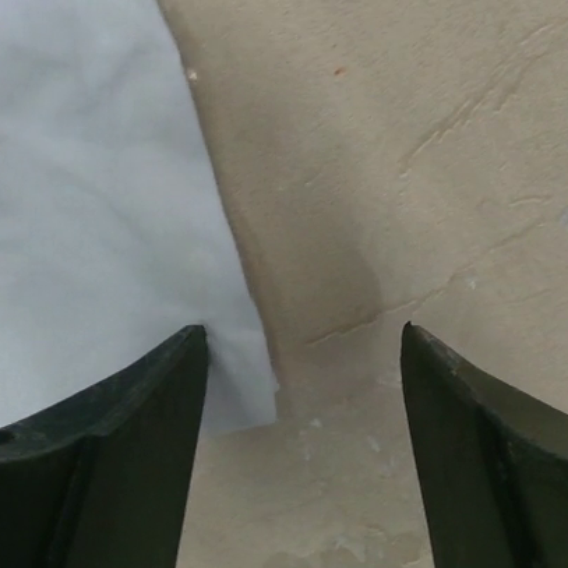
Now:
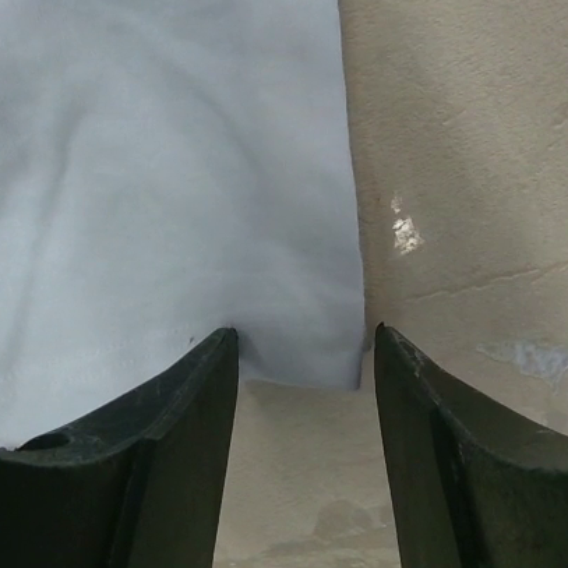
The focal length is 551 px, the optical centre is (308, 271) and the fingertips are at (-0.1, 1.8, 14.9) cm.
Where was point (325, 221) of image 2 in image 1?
[215, 278]
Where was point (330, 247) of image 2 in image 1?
[223, 300]
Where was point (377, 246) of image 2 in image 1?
[267, 301]
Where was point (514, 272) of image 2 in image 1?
[395, 306]
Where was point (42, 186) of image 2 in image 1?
out of view
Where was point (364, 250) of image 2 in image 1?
[256, 301]
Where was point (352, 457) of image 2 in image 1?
[282, 506]
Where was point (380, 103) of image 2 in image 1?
[246, 175]
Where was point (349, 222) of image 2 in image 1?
[236, 275]
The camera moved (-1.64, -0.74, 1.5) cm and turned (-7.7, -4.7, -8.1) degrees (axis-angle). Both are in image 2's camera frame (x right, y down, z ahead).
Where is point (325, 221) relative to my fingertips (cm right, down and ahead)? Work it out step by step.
In image 1: (215, 278)
Lens distortion: small
Without the rotation = (215, 278) rotated by (7.7, 4.7, 8.1) degrees = (265, 194)
Disparity in x = 265 − 325 = -60 px
Pixels from centre = 265 − 308 = -43 px
Depth = (focal length × move right − pixels from centre × move ahead) ÷ disparity = (551 × (-1.64) − (-43) × 1.5) ÷ (-60) = (-903.64 − (-64.5)) ÷ (-60) = -839.14 ÷ (-60) = 14.0 cm
Right of the camera = (x − centre x) × depth ÷ focal length = (325 − 308) × 14.0 ÷ 551 = 0.4 cm
Down from the camera = (y − centre y) × depth ÷ focal length = (221 − 271) × 14.0 ÷ 551 = -1.3 cm
Offset = (right, down, depth) − fingertips = (0.4, -1.3, 14.0) − (-0.1, 1.8, 14.9) = (0.5, -3.1, -0.9) cm
If I closed now, would that point be between the fingertips? no
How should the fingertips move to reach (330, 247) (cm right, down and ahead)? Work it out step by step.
In image 1: (223, 300)
Lens distortion: small
Without the rotation = (223, 300) rotated by (7.7, 4.7, 8.1) degrees = (271, 217)
Disparity in x = 271 − 330 = -59 px
Pixels from centre = 271 − 308 = -37 px
Depth = (focal length × move right − pixels from centre × move ahead) ÷ disparity = (551 × (-1.64) − (-37) × 1.5) ÷ (-59) = (-903.64 − (-55.5)) ÷ (-59) = -848.14 ÷ (-59) = 14.4 cm
Right of the camera = (x − centre x) × depth ÷ focal length = (330 − 308) × 14.4 ÷ 551 = 0.6 cm
Down from the camera = (y − centre y) × depth ÷ focal length = (247 − 271) × 14.4 ÷ 551 = -0.6 cm
Offset = (right, down, depth) − fingertips = (0.6, -0.6, 14.4) − (-0.1, 1.8, 14.9) = (0.7, -2.4, -0.5) cm
If I closed now, would that point be between the fingertips? no
